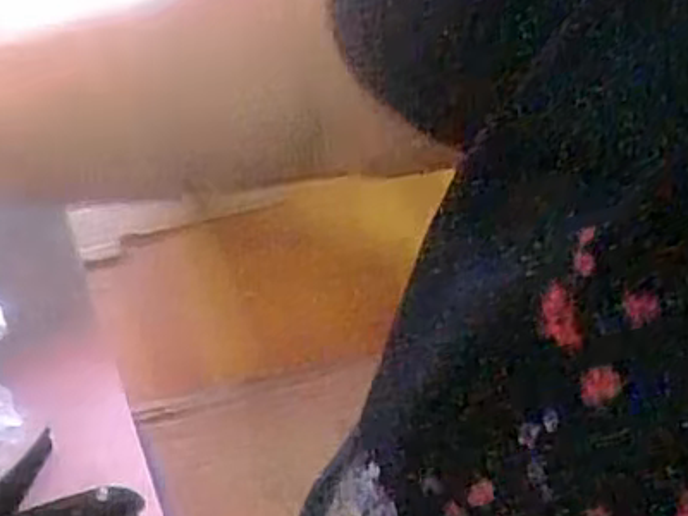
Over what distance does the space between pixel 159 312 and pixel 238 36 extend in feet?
3.384

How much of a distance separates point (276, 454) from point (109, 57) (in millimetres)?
1182

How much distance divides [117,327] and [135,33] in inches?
40.88

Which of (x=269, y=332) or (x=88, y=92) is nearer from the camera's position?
(x=88, y=92)

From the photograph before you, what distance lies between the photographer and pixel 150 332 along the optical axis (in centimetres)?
144.5

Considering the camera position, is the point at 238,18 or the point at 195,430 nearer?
the point at 238,18

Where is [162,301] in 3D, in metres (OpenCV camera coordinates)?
(-0.250, 0.060, 1.430)

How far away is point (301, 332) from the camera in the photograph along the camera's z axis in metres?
1.539

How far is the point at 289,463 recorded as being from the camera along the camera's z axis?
1.553 metres

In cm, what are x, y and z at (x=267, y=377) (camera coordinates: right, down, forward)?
(-11.4, 17.7, 154.0)

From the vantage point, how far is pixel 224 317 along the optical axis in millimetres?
1479

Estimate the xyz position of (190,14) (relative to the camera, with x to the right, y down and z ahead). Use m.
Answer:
(-0.063, -0.098, 0.429)

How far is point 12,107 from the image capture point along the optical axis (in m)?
0.418

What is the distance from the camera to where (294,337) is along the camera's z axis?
1.537 meters

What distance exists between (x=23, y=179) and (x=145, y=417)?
3.559 feet

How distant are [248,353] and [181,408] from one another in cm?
12.6

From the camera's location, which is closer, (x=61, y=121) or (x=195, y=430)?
(x=61, y=121)

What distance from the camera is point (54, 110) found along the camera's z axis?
426mm

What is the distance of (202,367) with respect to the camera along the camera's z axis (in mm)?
1496

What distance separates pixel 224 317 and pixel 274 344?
94 millimetres

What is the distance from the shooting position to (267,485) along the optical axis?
1.533 meters
